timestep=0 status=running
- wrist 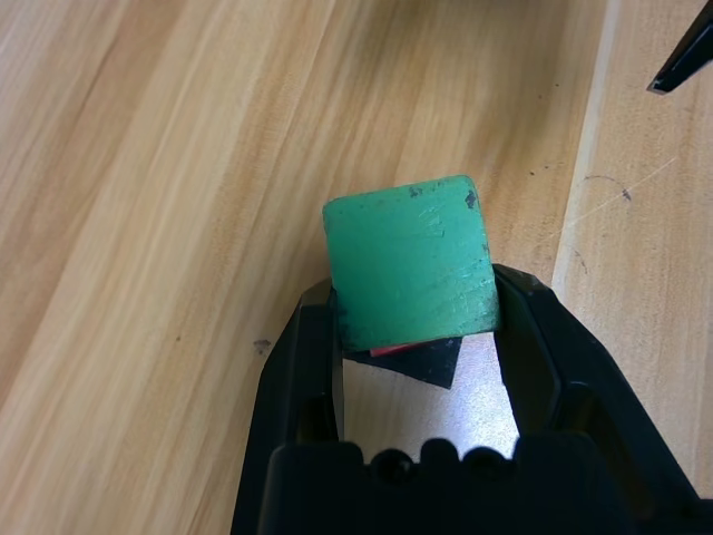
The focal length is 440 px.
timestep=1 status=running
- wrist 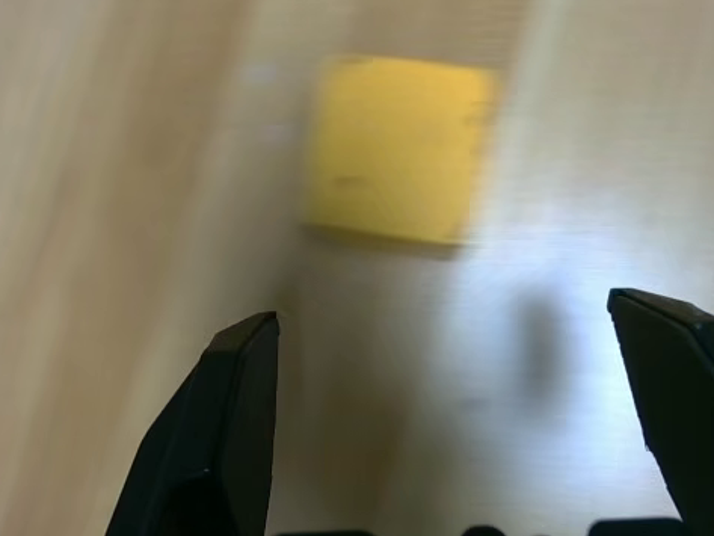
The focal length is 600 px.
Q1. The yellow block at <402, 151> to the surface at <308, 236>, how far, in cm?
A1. The real-world distance between the yellow block at <402, 151> and the surface at <308, 236> is approximately 3.6 cm.

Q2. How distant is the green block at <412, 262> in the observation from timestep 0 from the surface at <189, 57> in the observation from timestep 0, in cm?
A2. Taking depth into account, the surface at <189, 57> in the observation from timestep 0 and the green block at <412, 262> in the observation from timestep 0 are 18.1 cm apart.

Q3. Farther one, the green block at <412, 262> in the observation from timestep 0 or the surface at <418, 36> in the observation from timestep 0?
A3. For the green block at <412, 262> in the observation from timestep 0 versus the surface at <418, 36> in the observation from timestep 0, the deeper object is the surface at <418, 36> in the observation from timestep 0.

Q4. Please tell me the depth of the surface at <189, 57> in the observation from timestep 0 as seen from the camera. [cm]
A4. Seen from the camera, the surface at <189, 57> in the observation from timestep 0 lies at a depth of 22.3 cm.

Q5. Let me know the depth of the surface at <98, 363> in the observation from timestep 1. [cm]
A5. The scene depth at the surface at <98, 363> in the observation from timestep 1 is 17.8 cm.

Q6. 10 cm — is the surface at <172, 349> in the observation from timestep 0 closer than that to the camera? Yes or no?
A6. No.

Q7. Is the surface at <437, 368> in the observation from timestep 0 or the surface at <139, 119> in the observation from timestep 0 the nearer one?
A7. When the surface at <437, 368> in the observation from timestep 0 and the surface at <139, 119> in the observation from timestep 0 are compared by distance to the camera, the closer is the surface at <437, 368> in the observation from timestep 0.

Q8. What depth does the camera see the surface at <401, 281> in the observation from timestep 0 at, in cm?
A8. Along the camera's viewing axis, the surface at <401, 281> in the observation from timestep 0 is 11.7 cm out.

